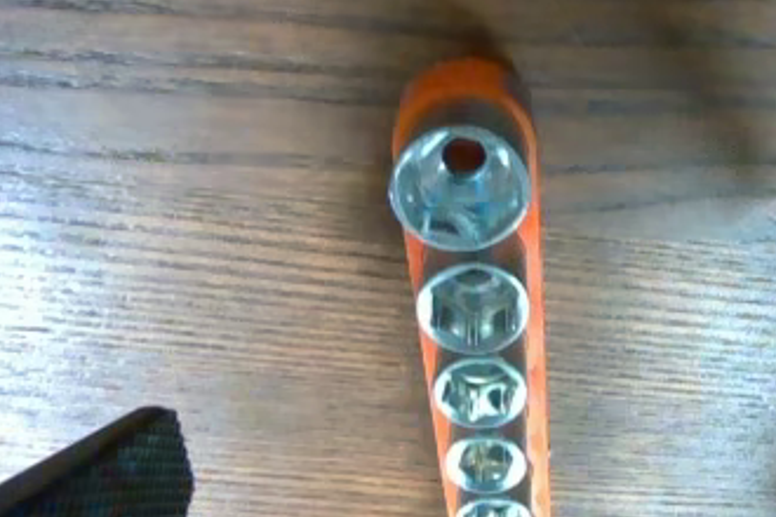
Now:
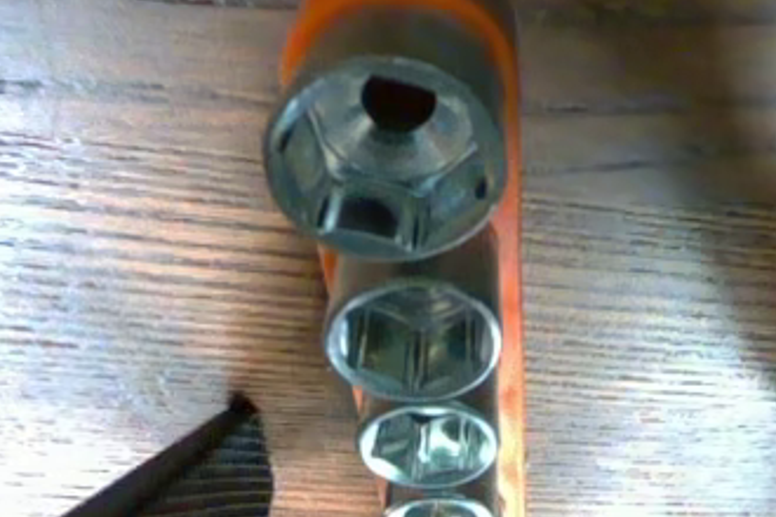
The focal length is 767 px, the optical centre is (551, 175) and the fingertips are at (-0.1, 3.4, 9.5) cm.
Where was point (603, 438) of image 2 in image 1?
[608, 430]
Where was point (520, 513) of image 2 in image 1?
[546, 480]
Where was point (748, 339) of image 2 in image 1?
[715, 343]
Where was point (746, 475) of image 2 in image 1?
[725, 467]
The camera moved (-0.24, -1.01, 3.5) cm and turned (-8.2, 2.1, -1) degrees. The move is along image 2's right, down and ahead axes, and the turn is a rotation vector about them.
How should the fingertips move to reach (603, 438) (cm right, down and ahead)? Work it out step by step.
In image 1: (608, 430)
Lens distortion: small
Without the rotation = (608, 430) rotated by (8.2, -2.1, 1) degrees = (575, 313)
Parallax in y = 313 - 438 = -125 px
Pixels from centre = 313 - 175 = 138 px
Depth = (focal length * move down - pixels from centre * move ahead) / parallax = (767 * (-1.01) - 138 * 3.5) / (-125) = (-774.67 - 483) / (-125) = -1257.67 / (-125) = 10.1 cm
Right of the camera = (x - centre x) * depth / focal length = (603 - 551) * 10.1 / 767 = 0.7 cm
Down from the camera = (y - centre y) * depth / focal length = (438 - 175) * 10.1 / 767 = 3.5 cm
Offset = (right, down, depth) - fingertips = (0.7, 3.5, 10.1) - (-0.1, 3.4, 9.5) = (0.8, 0.1, 0.6) cm
Would closing now pinch that exact spot? yes
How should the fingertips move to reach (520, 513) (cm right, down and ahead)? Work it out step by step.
In image 1: (546, 480)
Lens distortion: small
Without the rotation = (546, 480) rotated by (8.2, -2.1, 1) degrees = (515, 359)
Parallax in y = 359 - 513 = -154 px
Pixels from centre = 359 - 175 = 184 px
Depth = (focal length * move down - pixels from centre * move ahead) / parallax = (767 * (-1.01) - 184 * 3.5) / (-154) = (-774.67 - 644) / (-154) = -1418.67 / (-154) = 9.2 cm
Right of the camera = (x - centre x) * depth / focal length = (520 - 551) * 9.2 / 767 = -0.4 cm
Down from the camera = (y - centre y) * depth / focal length = (513 - 175) * 9.2 / 767 = 4.1 cm
Offset = (right, down, depth) - fingertips = (-0.4, 4.1, 9.2) - (-0.1, 3.4, 9.5) = (-0.3, 0.7, -0.3) cm
Would closing now pinch that exact spot? yes
